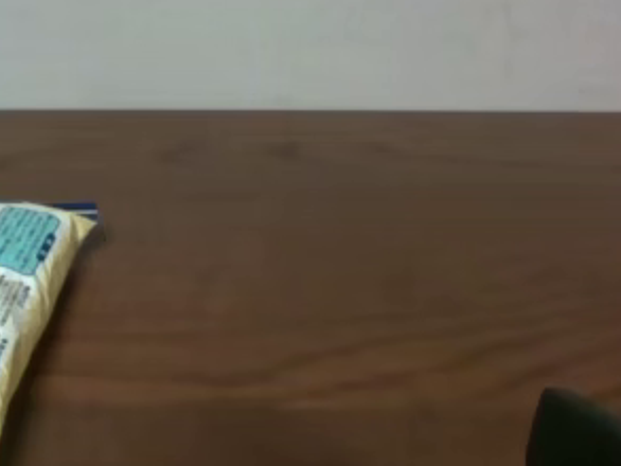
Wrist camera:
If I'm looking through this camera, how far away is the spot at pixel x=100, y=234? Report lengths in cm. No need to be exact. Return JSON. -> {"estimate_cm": 42}
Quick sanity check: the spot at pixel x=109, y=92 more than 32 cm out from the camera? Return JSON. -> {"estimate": true}
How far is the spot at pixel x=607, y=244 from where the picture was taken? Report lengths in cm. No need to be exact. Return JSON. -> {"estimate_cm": 47}
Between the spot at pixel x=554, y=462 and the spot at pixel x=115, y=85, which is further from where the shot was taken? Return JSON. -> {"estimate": "spot at pixel x=115, y=85"}
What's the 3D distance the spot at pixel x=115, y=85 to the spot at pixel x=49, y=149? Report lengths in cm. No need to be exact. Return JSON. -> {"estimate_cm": 10}
